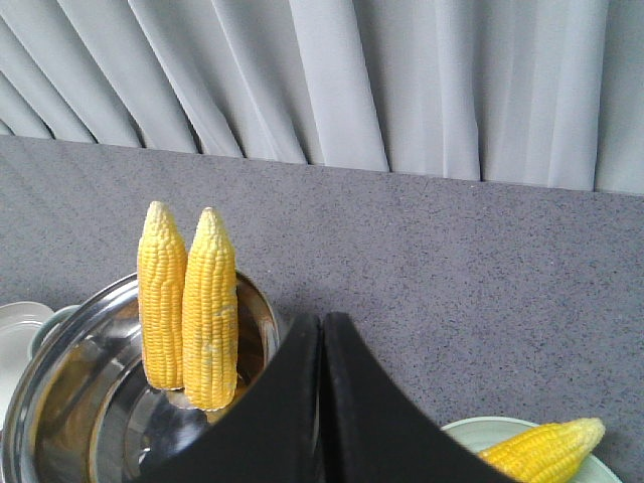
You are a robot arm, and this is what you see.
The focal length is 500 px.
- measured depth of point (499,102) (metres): 0.566
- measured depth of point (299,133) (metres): 0.726
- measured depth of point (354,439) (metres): 0.068
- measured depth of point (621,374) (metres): 0.448
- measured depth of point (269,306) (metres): 0.419
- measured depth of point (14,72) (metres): 0.850
